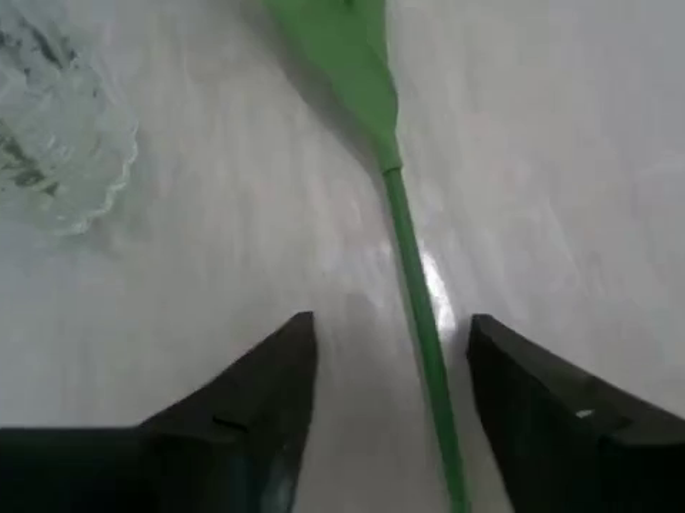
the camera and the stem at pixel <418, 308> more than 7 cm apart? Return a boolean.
true
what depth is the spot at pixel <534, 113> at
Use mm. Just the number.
101
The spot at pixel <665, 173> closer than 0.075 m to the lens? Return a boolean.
false
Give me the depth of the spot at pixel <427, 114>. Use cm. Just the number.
10.0
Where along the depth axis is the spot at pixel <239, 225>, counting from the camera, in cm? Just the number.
9.6
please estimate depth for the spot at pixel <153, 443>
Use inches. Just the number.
1.4
